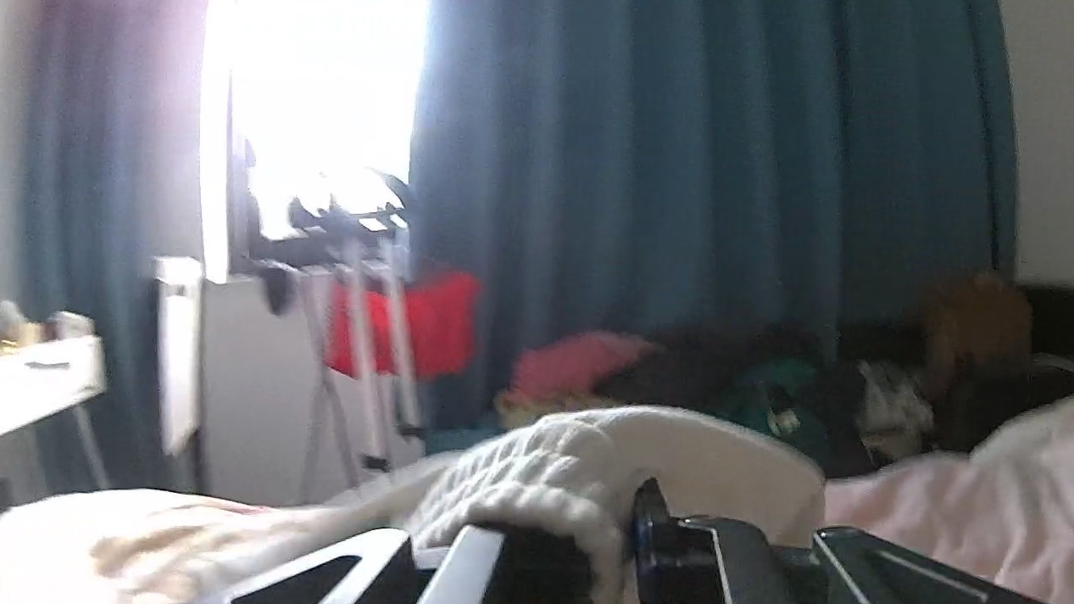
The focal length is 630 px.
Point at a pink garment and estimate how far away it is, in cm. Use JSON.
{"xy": [581, 360], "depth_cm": 139.4}
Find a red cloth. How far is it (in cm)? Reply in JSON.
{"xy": [440, 310], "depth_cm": 120.8}
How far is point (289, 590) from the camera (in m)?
0.072
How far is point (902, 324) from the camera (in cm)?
147.3
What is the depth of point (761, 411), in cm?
113.5
